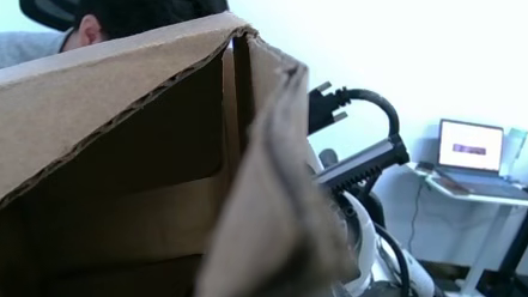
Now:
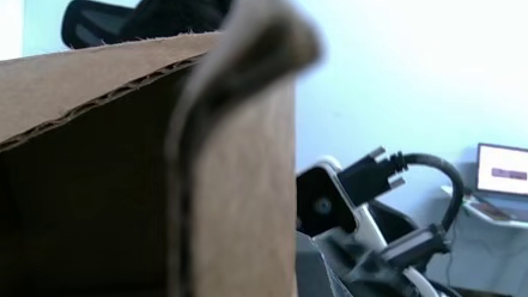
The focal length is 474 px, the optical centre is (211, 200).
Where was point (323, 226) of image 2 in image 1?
hidden
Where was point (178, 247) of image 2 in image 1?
on the gripper
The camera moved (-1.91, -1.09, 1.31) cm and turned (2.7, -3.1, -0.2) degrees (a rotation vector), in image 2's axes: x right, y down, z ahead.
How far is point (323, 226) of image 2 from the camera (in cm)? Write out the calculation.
Same point in image 1: hidden, so can't triangulate
Depth by eye: about 24.3 cm
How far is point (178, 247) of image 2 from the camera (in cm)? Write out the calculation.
Same point in image 1: it moves with the camera, so can't triangulate
Depth by eye: about 5.2 cm
